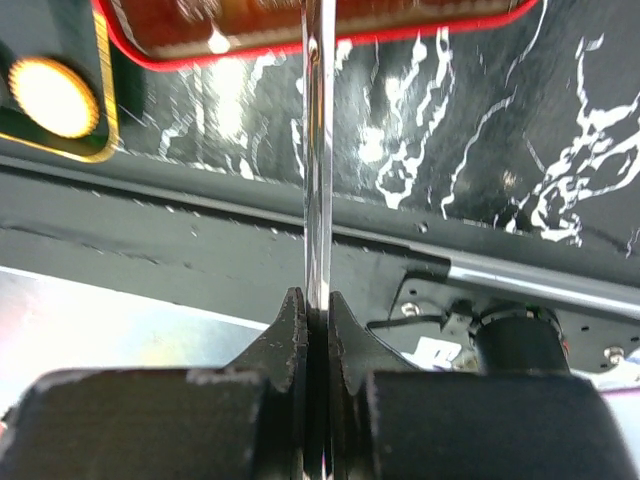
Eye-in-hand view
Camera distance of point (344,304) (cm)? Approximately 12.3 centimetres
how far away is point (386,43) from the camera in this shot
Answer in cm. Approximately 21.0 centimetres
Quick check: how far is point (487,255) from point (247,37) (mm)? Approximately 233 millimetres
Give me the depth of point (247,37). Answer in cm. Approximately 20.3 centimetres
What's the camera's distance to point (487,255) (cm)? Approximately 31.1 centimetres
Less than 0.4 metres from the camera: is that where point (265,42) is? Yes
